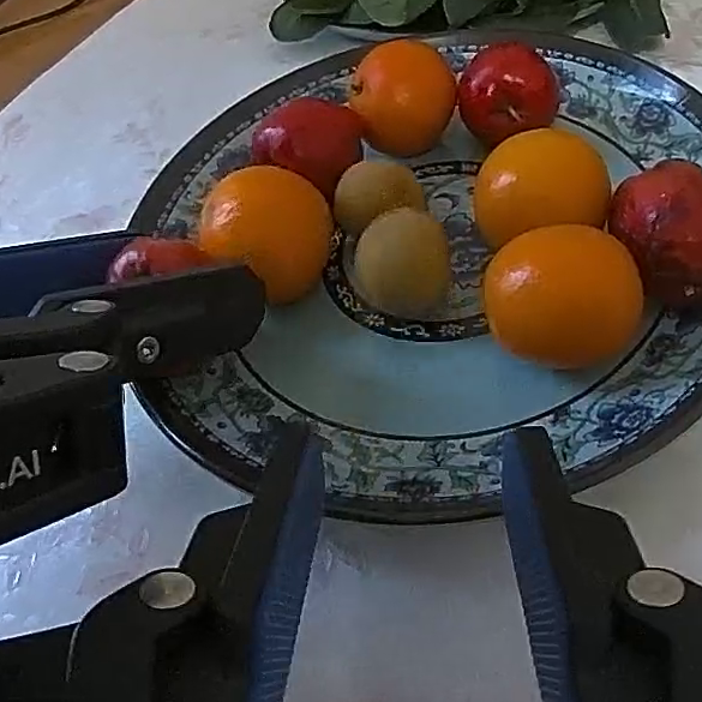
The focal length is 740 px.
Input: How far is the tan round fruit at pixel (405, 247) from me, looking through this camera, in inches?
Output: 6.9 inches.
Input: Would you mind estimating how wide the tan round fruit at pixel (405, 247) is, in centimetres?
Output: 2.3 centimetres.
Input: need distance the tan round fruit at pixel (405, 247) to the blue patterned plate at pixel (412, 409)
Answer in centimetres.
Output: 3.8 centimetres.
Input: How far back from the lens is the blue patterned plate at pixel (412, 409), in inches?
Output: 6.5 inches.
